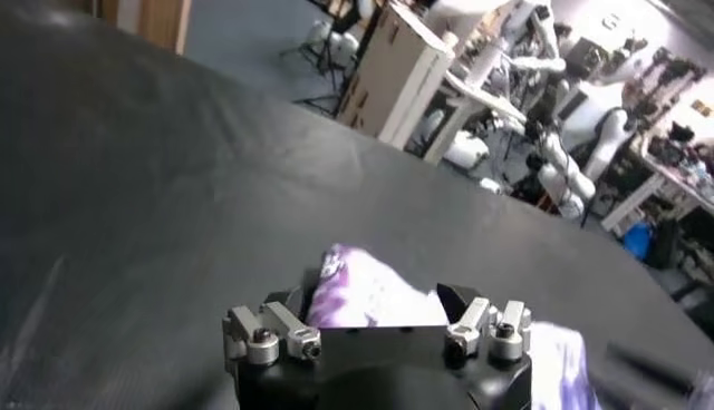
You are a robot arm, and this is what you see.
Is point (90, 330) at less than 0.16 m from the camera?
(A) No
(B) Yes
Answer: A
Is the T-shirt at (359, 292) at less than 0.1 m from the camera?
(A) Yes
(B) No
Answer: B
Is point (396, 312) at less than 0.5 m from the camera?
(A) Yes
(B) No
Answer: A
